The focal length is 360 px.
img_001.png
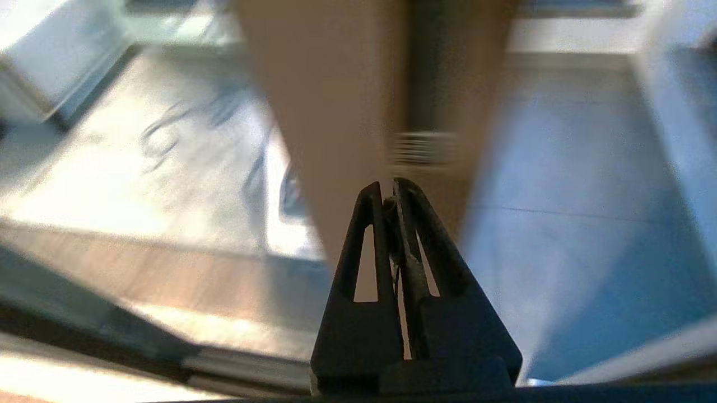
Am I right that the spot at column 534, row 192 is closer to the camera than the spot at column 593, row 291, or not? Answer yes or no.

No.

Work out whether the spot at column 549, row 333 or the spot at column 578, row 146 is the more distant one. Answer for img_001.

spot at column 578, row 146

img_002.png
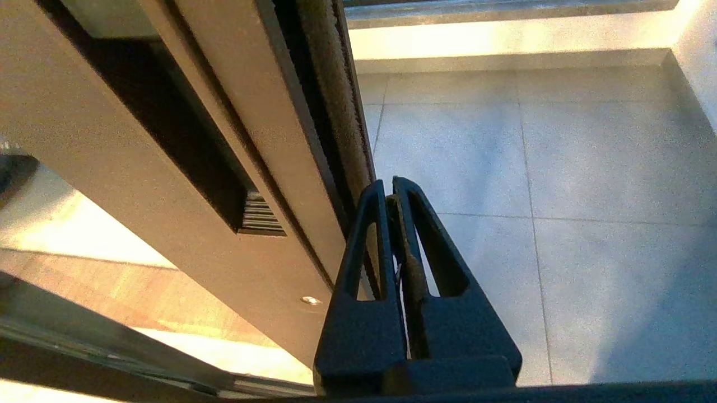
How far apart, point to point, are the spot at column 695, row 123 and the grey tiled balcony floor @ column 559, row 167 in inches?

19.4

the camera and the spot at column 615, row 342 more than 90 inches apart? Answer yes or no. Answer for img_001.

No.

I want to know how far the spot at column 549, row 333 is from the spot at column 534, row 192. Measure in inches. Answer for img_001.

18.7

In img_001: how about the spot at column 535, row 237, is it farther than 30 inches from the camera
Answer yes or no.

Yes.

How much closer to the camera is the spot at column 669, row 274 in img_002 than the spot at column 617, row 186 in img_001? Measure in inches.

8.7

